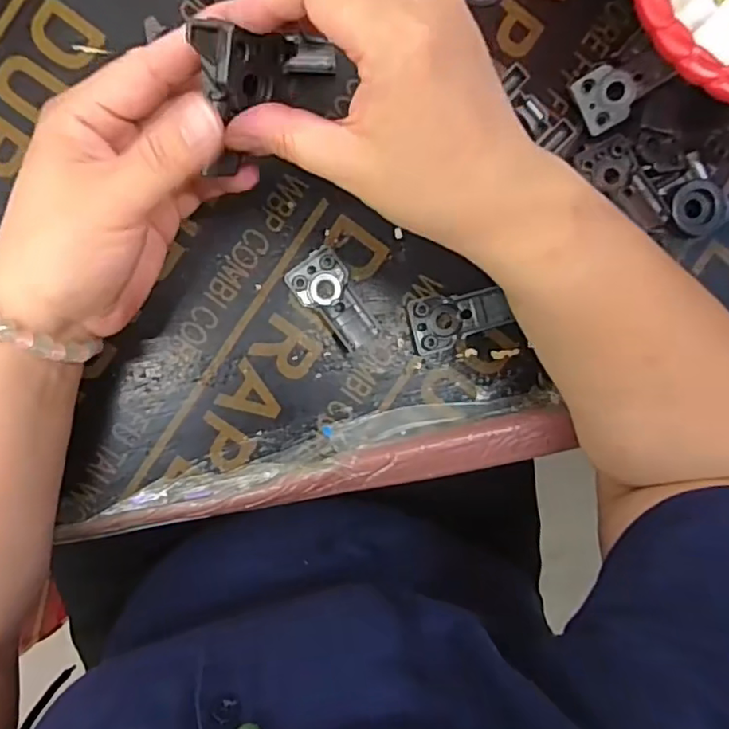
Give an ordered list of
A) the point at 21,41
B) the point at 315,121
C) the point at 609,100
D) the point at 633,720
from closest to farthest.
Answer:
1. the point at 633,720
2. the point at 315,121
3. the point at 21,41
4. the point at 609,100

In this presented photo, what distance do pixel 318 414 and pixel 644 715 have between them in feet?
0.723

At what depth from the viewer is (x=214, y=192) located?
0.299 metres

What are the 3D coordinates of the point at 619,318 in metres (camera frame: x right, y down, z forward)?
(0.113, -0.019, 0.278)

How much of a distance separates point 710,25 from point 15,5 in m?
0.364

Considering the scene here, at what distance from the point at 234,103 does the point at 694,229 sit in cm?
28.3

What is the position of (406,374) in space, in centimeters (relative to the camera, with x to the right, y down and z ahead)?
(2.5, 0.7, 37.0)

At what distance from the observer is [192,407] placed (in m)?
0.348

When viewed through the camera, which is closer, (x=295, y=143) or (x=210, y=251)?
(x=295, y=143)

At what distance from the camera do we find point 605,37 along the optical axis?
0.385 m

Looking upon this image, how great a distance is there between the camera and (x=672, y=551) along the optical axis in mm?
281

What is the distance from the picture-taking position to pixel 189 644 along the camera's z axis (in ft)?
0.888

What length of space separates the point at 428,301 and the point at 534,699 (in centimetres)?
22.3

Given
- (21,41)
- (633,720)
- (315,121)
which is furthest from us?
(21,41)

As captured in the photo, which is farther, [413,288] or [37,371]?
[413,288]

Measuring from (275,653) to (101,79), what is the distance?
0.257 metres

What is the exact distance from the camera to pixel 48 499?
30.1 cm

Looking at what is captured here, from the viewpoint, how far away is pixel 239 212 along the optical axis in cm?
35.3

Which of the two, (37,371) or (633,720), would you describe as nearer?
(633,720)

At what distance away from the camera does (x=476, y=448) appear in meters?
0.368

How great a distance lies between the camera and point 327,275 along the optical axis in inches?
14.00

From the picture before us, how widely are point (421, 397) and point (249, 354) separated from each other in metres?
0.109

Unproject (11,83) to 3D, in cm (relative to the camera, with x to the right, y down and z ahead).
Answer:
(-19.7, -15.5, 32.9)
